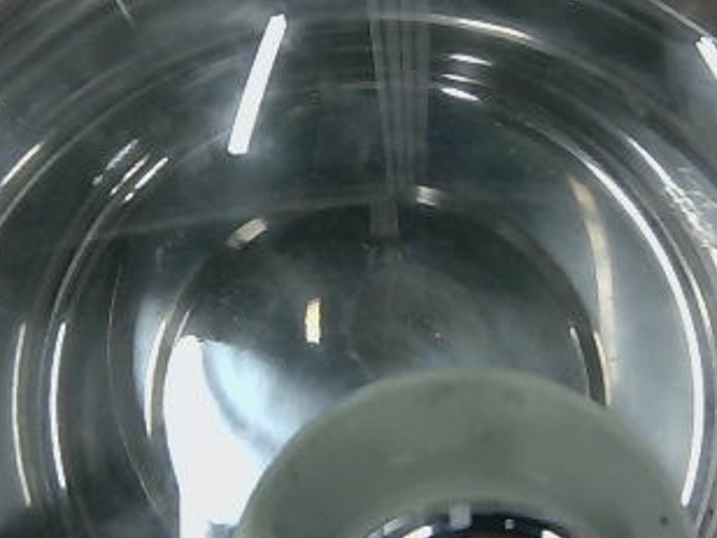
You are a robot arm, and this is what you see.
[request] Tell me how much more distant the surface at column 243, row 266 is than the surface at column 129, row 94. Answer in a sentence.
[reply] Taking the surface at column 129, row 94 as the reference, the surface at column 243, row 266 is farther away by 0.068 m.
[request] Estimate the camera's range to the surface at column 464, row 390. Answer in a sentence.
[reply] The distance from the camera to the surface at column 464, row 390 comes out to 0.173 m.
[request] Tell me the distance from the viewpoint to the surface at column 357, row 364. Answer in a sentence.
[reply] The surface at column 357, row 364 has a depth from the camera of 0.302 m.
[request] camera to the surface at column 36, row 301 longer than camera to the surface at column 292, row 234?
[reply] no
[request] I want to know how far the surface at column 164, row 224 is from the camera. Answer in a sentence.
[reply] In camera coordinates, the surface at column 164, row 224 has a depth of 0.275 m.
[request] What distance separates the surface at column 464, row 390 from the surface at column 129, row 94? Answer in a sentence.
[reply] The surface at column 129, row 94 lies at a distance from the surface at column 464, row 390 of about 0.101 m.
